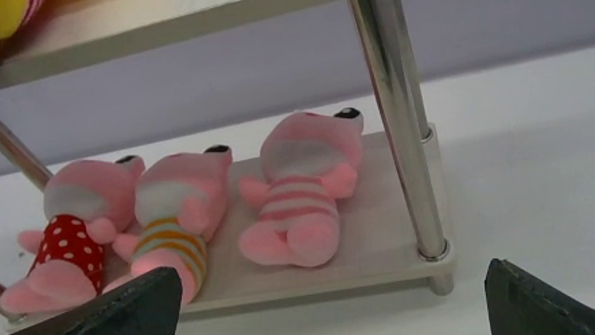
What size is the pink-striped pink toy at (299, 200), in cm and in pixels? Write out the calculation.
Real span ~ 15.2 cm
Edges: (297, 265), (303, 113)
Span in the image = sqrt((303 - 297)**2 + (265 - 113)**2) = 152 px
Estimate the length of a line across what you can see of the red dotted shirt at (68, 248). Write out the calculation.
Real span ~ 6.3 cm
Edges: (43, 240), (104, 260)
Span in the image = sqrt((104 - 43)**2 + (260 - 240)**2) = 64 px
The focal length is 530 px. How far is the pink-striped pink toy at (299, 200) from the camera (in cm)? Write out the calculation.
Depth = focal length * real span / span in the image = 530 * 15.2 / 152 = 53.0 cm
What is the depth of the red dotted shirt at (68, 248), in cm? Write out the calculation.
Depth = focal length * real span / span in the image = 530 * 6.3 / 64 = 52.2 cm
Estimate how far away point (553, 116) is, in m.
0.652
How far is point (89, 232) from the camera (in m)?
0.550
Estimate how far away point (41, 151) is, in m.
0.876
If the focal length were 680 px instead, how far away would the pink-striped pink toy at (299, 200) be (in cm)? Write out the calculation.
Depth = focal length * real span / span in the image = 680 * 15.2 / 152 = 68.0 cm
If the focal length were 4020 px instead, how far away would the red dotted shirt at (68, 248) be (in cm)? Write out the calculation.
Depth = focal length * real span / span in the image = 4020 * 6.3 / 64 = 395.7 cm
